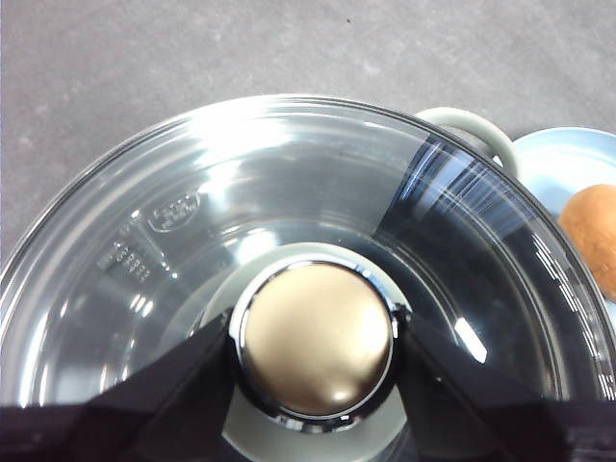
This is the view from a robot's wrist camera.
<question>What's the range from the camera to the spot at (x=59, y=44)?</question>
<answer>15.5in</answer>
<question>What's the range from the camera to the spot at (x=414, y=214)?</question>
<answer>9.0in</answer>
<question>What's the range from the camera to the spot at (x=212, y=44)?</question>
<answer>15.9in</answer>
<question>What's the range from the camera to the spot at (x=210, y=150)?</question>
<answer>8.2in</answer>
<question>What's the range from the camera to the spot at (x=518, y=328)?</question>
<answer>8.0in</answer>
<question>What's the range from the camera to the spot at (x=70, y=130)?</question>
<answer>14.1in</answer>
